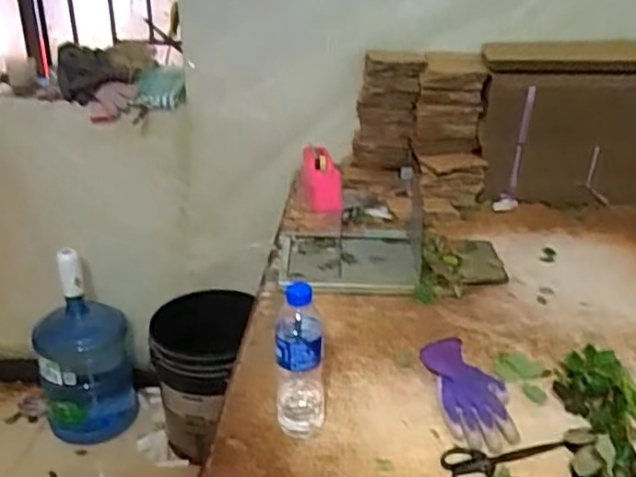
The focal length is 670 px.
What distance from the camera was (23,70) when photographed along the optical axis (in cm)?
176.0

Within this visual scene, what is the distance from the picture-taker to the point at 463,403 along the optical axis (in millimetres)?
897

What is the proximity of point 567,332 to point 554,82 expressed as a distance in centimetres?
53.5

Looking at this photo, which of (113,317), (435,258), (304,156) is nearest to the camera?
(435,258)

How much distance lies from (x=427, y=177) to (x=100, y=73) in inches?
33.53

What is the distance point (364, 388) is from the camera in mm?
976

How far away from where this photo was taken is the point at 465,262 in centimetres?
123.8

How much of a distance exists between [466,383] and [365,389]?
0.475 feet

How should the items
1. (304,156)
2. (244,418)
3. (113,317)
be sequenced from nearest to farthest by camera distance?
(244,418) → (304,156) → (113,317)

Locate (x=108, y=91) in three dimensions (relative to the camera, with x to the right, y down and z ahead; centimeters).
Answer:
(-51.4, -36.0, 164.8)

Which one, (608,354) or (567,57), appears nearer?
(608,354)

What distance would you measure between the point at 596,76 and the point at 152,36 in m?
1.035

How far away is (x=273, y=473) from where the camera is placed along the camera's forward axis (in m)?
0.822

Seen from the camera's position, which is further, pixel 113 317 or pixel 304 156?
pixel 113 317

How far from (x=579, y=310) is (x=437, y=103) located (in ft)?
1.807

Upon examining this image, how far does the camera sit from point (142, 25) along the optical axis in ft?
5.452

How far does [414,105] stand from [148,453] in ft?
3.878

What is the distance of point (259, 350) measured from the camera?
0.991 meters

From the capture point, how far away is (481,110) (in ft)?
4.979

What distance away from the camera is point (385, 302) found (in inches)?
45.33

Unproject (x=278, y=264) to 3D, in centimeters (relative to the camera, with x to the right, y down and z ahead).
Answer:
(-7.4, 5.0, 127.9)

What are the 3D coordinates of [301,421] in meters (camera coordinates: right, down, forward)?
(-0.021, 0.239, 0.880)

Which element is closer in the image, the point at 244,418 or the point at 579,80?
the point at 244,418
